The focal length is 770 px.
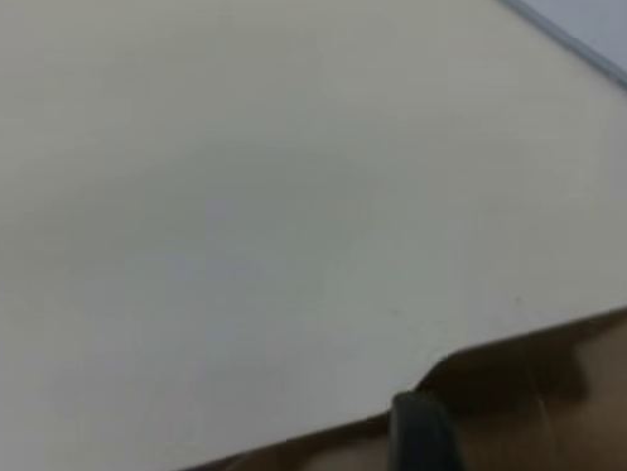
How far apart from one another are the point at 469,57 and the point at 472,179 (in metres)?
0.085

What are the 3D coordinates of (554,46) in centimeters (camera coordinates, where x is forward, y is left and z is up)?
(51.7, -15.7, 12.3)

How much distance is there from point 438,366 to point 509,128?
0.161 m

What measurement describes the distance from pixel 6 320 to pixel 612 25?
42.5 centimetres

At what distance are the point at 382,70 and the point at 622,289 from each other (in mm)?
201

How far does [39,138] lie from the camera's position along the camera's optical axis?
48.3 centimetres

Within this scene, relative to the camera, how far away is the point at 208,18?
51.3 centimetres

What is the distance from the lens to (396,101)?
0.501m

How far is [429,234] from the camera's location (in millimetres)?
475

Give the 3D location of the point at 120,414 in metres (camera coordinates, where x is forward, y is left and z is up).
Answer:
(0.434, 0.110, -0.102)

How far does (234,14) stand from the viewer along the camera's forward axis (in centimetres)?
51.5

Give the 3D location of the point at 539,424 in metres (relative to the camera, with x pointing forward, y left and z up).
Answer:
(1.302, -0.379, -0.319)

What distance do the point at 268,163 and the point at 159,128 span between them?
7.2cm

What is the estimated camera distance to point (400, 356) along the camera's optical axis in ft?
1.478

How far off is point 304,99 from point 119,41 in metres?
0.126

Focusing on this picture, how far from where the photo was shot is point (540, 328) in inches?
18.11

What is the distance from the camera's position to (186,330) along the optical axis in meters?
0.451

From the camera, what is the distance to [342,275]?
1.525ft
